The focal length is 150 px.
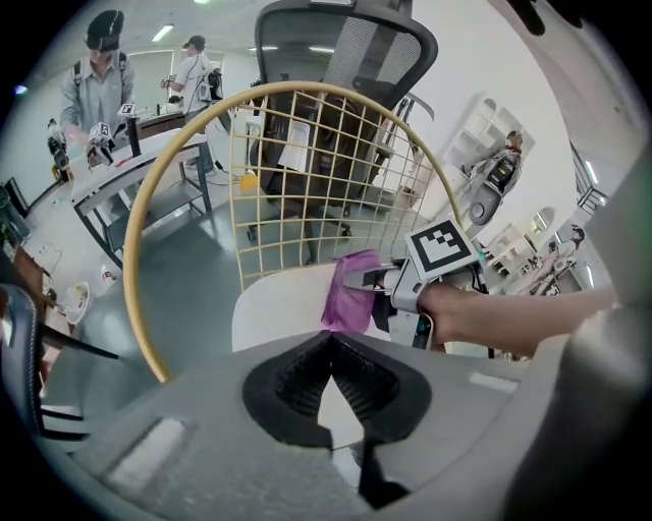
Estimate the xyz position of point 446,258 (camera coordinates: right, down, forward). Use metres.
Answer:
(0.120, 0.000, 0.130)

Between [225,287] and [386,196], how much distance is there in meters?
1.44

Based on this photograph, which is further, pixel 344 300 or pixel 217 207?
pixel 217 207

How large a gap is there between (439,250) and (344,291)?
15.2cm

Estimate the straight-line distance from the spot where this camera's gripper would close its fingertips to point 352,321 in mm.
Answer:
131

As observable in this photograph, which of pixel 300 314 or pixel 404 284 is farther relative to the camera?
pixel 300 314

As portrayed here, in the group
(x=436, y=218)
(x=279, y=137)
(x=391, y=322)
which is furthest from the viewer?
(x=436, y=218)

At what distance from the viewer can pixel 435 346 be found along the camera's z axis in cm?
14.4

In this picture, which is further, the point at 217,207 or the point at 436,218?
the point at 436,218

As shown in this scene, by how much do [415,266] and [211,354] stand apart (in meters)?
0.69

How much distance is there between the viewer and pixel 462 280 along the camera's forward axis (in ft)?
0.48

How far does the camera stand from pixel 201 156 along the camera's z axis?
58.3 centimetres

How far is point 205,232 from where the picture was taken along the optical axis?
0.75 m

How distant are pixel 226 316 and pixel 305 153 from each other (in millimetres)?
674

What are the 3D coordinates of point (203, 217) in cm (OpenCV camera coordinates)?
(-79.6, -27.0, 81.4)

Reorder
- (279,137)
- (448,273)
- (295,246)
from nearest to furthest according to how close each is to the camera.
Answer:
(448,273), (279,137), (295,246)

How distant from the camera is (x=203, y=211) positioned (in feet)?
2.97

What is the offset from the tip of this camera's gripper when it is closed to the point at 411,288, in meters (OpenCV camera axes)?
(0.080, -0.022, 0.037)

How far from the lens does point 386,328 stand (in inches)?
8.01

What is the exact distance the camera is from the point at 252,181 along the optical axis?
117.7cm

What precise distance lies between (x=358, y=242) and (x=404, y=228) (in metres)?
0.74

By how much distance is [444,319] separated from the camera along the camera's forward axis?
0.445 feet

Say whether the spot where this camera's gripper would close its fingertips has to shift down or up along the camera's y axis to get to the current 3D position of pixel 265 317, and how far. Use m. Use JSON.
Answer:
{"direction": "down", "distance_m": 0.027}

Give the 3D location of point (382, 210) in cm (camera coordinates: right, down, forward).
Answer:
(58.5, -51.4, 151.5)

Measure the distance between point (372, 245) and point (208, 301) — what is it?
106.8cm

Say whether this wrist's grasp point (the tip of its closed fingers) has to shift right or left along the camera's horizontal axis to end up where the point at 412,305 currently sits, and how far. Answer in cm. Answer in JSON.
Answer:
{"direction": "right", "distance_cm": 8.2}

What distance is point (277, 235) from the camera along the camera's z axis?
87.7 cm
